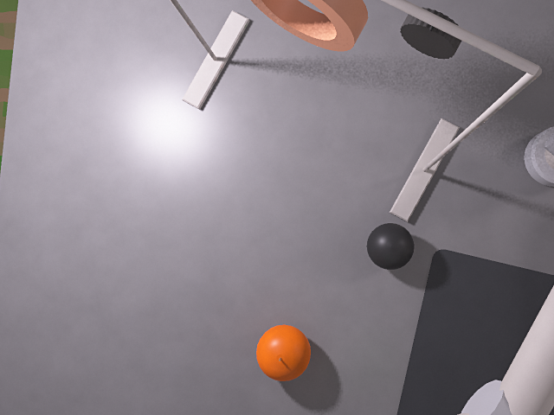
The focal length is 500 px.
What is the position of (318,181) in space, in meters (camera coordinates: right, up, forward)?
(0.065, 0.039, 0.759)

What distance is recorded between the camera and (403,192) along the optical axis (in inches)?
28.69

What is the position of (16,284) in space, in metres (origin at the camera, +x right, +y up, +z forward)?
(-0.408, -0.122, 0.813)

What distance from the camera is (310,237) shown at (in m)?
0.755

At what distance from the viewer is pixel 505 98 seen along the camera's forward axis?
0.352 metres

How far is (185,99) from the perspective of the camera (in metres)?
0.783

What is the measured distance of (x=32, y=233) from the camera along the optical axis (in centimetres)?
81.5

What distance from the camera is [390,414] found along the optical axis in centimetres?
72.2

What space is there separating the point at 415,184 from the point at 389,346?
0.241m

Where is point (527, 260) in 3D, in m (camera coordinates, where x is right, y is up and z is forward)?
(0.366, -0.078, 0.710)

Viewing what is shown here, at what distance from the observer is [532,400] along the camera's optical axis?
45.7cm

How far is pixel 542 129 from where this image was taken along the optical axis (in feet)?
2.359

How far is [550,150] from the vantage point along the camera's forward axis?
0.622 meters
